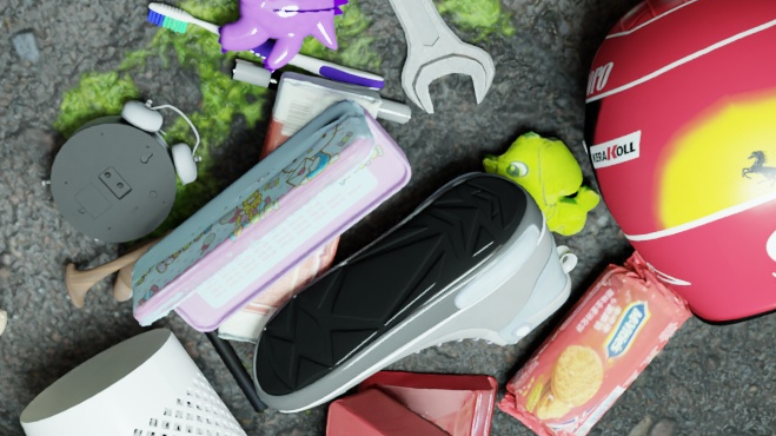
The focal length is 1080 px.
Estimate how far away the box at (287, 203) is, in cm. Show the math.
Opposite edges: (137, 323), (387, 132)
Physical size ≈ 22.4 cm
Size in pixels = √((387 - 137)² + (323 - 132)²) = 315 px
Distance = focal length × physical size / size in pixels = 1080 × 22.4 / 315 = 76.8 cm
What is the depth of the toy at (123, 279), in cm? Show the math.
Opposite edges: (65, 267), (158, 241)
Physical size ≈ 7.6 cm
Size in pixels = √((158 - 65)² + (267 - 241)²) = 97 px
Distance = focal length × physical size / size in pixels = 1080 × 7.6 / 97 = 84.6 cm
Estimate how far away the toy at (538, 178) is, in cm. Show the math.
Opposite edges: (492, 155), (577, 233)
Physical size ≈ 9.1 cm
Size in pixels = √((577 - 492)² + (233 - 155)²) = 115 px
Distance = focal length × physical size / size in pixels = 1080 × 9.1 / 115 = 85.5 cm
